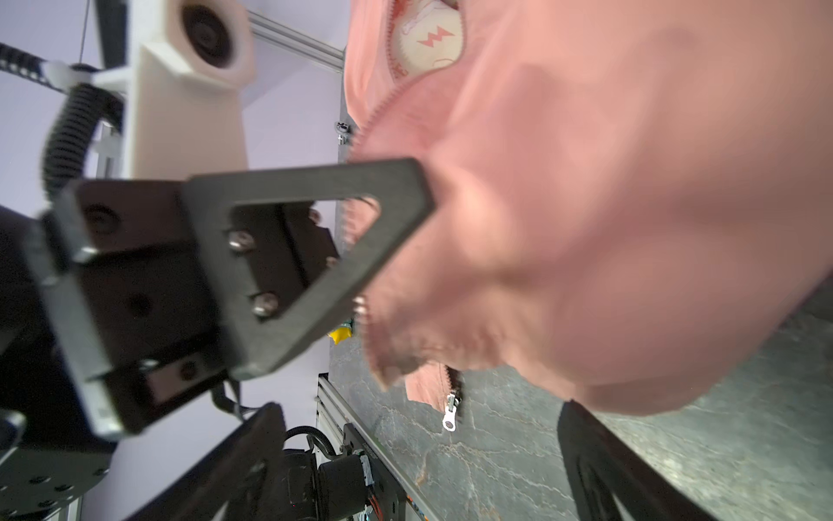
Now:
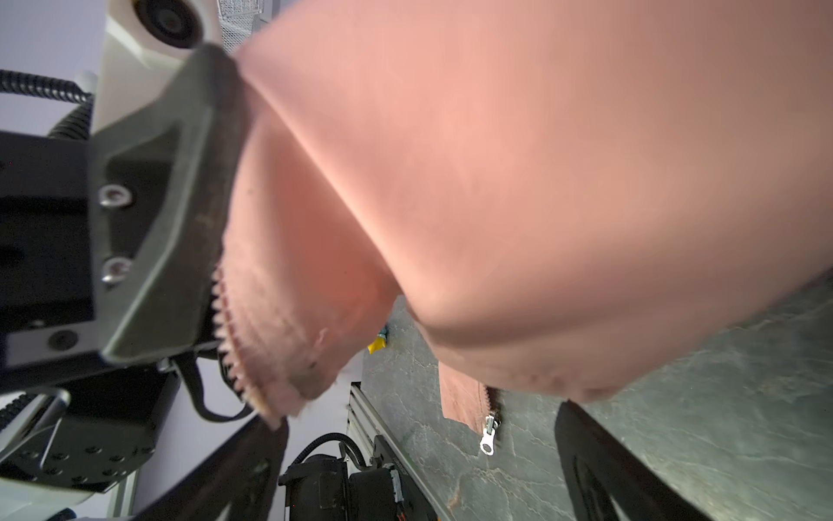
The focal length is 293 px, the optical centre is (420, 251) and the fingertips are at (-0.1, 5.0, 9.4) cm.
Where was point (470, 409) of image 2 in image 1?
[433, 390]
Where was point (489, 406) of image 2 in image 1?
[450, 385]
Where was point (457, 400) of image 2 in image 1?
[421, 382]
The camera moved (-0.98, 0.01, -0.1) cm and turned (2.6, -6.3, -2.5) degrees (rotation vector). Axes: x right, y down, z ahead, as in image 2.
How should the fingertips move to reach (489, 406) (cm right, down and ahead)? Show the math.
In image 1: (450, 385)
Lens distortion: small
Corrected for the turn = (450, 385) rotated by (-2.6, 6.3, 2.5) degrees = (478, 406)
Parallax in x = 478 - 489 = -11 px
Pixels from centre = 478 - 420 = 58 px
Depth = (focal length * move right - pixels from centre * move ahead) / parallax = (293 * (-0.98) - 58 * (-0.1)) / (-11) = (-287.14 - (-5.8)) / (-11) = -281.34 / (-11) = 25.6 cm
Right of the camera ~ 6.0 cm
Down from the camera ~ 12.6 cm
From the fingertips = (right, down, depth) - fingertips = (6.0, 12.6, 25.6) - (-0.1, 5.0, 9.4) = (6.1, 7.6, 16.2) cm
If I closed now, would that point be between the fingertips? no
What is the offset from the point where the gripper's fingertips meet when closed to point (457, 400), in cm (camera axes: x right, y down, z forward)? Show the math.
In image 1: (421, 382)
Lens distortion: small
Corrected for the turn = (421, 382) rotated by (-2.6, 6.3, 2.5) degrees = (448, 400)
Parallax in x = 448 - 457 = -9 px, too small to triangulate
Depth ~ 28.9 cm
Right of the camera ~ 3.7 cm
Down from the camera ~ 13.7 cm
From the fingertips = (right, down, depth) - fingertips = (3.7, 13.7, 28.9) - (-0.1, 5.0, 9.4) = (3.8, 8.7, 19.5) cm
If I closed now, would that point be between the fingertips? no
